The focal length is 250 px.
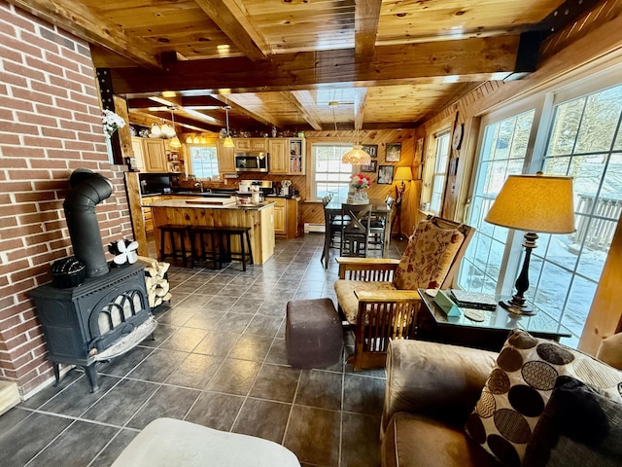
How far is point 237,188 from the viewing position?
611 cm

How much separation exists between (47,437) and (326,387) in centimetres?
153

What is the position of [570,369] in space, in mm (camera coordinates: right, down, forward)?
(789, 411, 757)

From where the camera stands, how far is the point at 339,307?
83.6 inches

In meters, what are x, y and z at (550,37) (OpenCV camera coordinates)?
(1.64, -1.34, 1.71)

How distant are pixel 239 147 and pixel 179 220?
8.28 ft

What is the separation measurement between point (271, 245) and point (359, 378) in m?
2.92

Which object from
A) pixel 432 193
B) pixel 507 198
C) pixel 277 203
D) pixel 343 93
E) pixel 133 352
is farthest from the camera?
pixel 277 203

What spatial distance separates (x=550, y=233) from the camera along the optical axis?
106 cm

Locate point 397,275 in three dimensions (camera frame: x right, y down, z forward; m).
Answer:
(0.72, 0.35, 2.07)

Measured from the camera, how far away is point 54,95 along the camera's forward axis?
1.62 meters

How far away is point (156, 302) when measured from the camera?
2502 millimetres

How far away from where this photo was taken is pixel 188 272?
356 cm

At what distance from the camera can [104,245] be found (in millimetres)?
2027

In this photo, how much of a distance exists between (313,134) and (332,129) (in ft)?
1.47

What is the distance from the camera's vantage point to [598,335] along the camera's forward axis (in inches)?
48.5

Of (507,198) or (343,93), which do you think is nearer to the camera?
(507,198)

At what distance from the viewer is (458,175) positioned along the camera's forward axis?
9.50 feet

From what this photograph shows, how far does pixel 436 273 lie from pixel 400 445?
1083mm

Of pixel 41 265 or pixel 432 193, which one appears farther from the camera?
pixel 432 193

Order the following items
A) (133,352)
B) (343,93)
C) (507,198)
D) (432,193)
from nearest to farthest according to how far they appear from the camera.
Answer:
(507,198)
(133,352)
(343,93)
(432,193)

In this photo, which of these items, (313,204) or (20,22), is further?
(313,204)

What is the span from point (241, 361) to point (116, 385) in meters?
0.80
